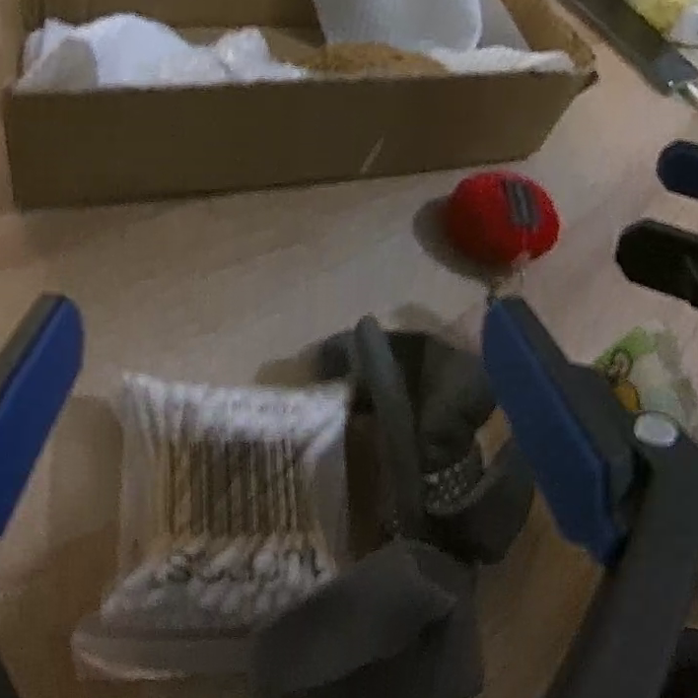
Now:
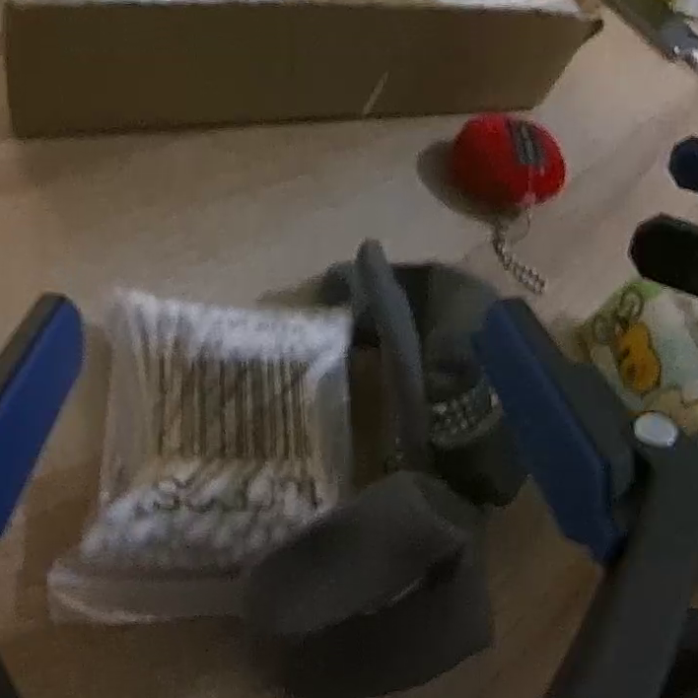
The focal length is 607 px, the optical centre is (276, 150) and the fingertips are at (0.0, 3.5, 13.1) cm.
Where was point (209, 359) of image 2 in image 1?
[214, 441]
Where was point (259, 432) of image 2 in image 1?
[263, 508]
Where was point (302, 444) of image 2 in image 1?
[303, 517]
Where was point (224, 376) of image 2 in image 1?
[229, 457]
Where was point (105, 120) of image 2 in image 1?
[105, 191]
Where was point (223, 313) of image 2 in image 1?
[226, 394]
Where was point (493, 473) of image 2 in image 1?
[484, 536]
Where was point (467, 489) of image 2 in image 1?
[460, 551]
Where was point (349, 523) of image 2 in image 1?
[348, 589]
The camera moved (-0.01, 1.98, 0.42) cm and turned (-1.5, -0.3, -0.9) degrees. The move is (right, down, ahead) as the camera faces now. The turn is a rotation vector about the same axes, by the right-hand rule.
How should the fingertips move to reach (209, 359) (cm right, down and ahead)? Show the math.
In image 1: (214, 441)
Lens distortion: too large to triangulate
Depth ≈ 14.0 cm
Right of the camera ≈ -1.6 cm
Down from the camera ≈ 5.1 cm
From the fingertips = (right, down, depth) - fingertips = (-1.6, 5.1, 14.0) - (0.0, 3.5, 13.1) = (-1.6, 1.6, 0.9) cm
Would closing now pinch that exact spot? maybe
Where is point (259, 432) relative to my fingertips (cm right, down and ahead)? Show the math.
In image 1: (263, 508)
Lens distortion: too large to triangulate
Depth ≈ 12.9 cm
Right of the camera ≈ -0.4 cm
Down from the camera ≈ 6.5 cm
From the fingertips = (right, down, depth) - fingertips = (-0.4, 6.5, 12.9) - (0.0, 3.5, 13.1) = (-0.4, 3.0, -0.2) cm
Would closing now pinch that exact spot? no
